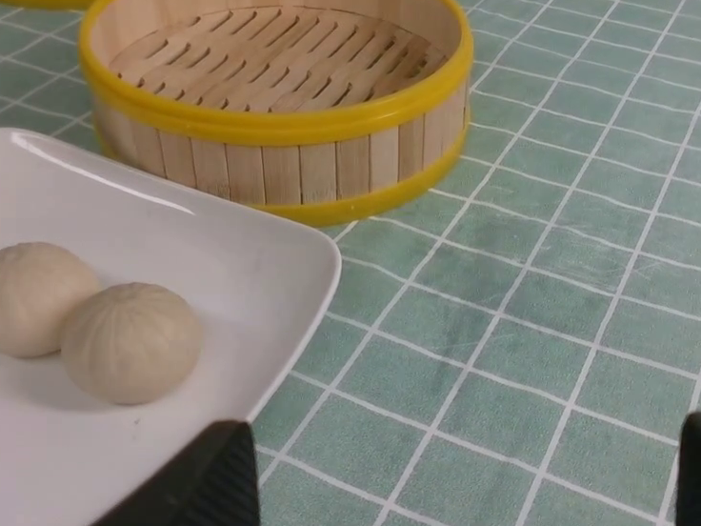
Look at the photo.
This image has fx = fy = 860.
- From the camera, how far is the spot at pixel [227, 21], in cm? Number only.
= 60
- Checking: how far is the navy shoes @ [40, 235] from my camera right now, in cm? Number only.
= Not visible
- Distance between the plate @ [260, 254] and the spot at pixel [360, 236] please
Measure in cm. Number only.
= 6
